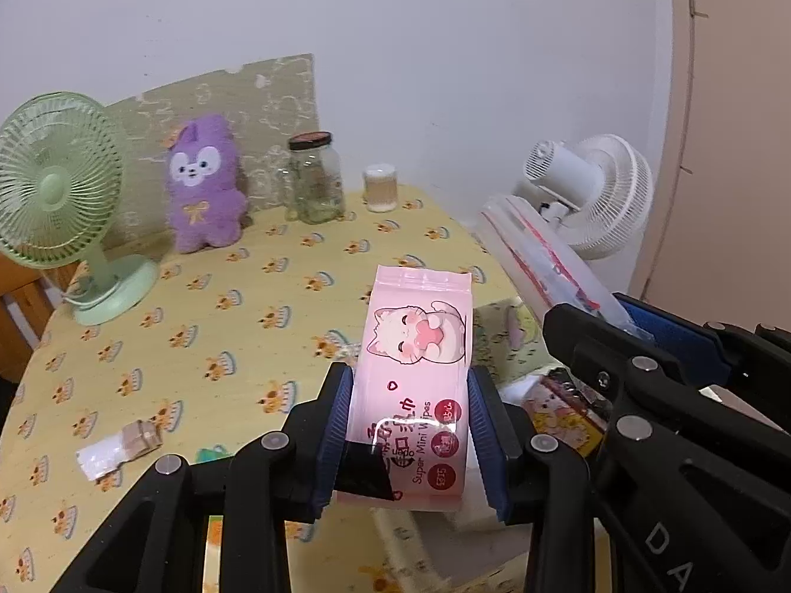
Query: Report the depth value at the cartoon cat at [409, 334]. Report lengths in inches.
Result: Roughly 5.0 inches.
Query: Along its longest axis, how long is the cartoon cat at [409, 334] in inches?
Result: Roughly 1.3 inches.
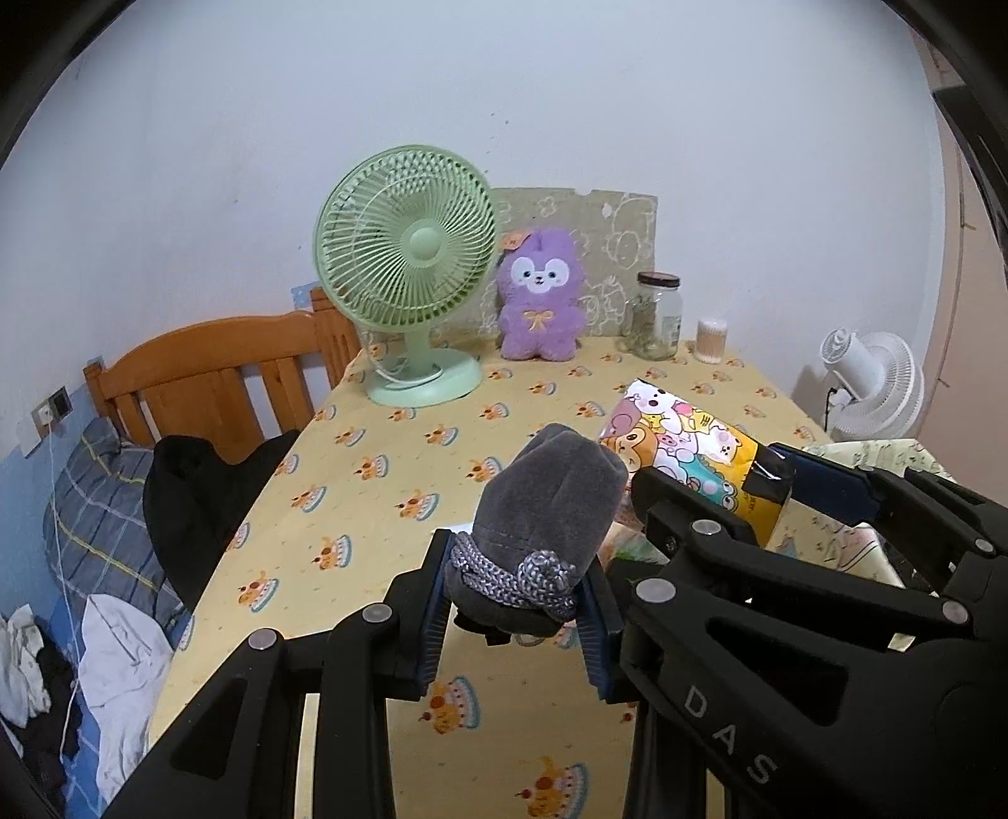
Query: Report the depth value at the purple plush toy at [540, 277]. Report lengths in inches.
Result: Roughly 22.1 inches.
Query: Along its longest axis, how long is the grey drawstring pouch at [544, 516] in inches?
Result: Roughly 2.0 inches.
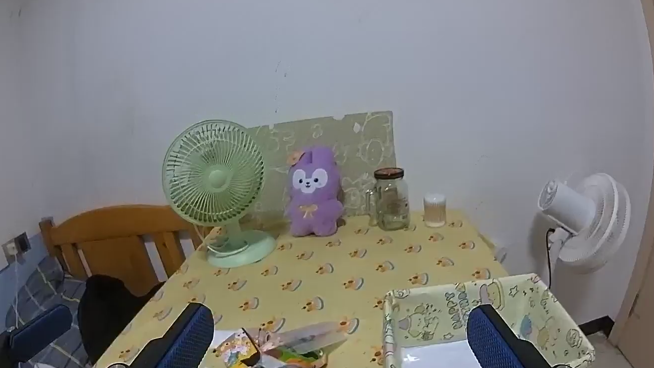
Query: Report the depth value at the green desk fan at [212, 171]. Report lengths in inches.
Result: Roughly 21.2 inches.
